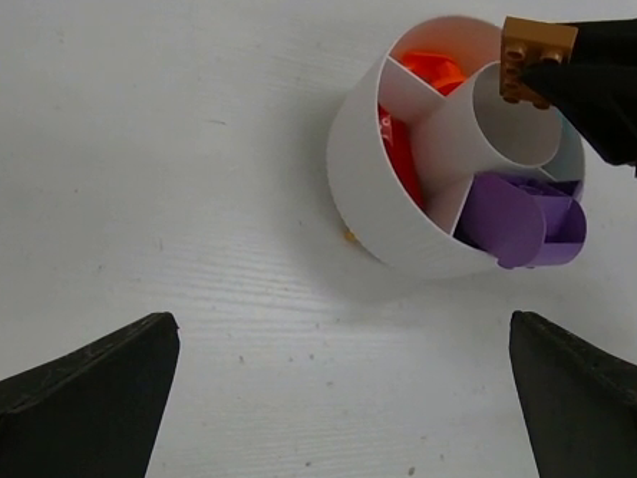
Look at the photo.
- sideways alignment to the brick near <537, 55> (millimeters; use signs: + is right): +87
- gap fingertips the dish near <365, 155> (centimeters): 17.0
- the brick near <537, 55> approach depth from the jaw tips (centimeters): 15.4
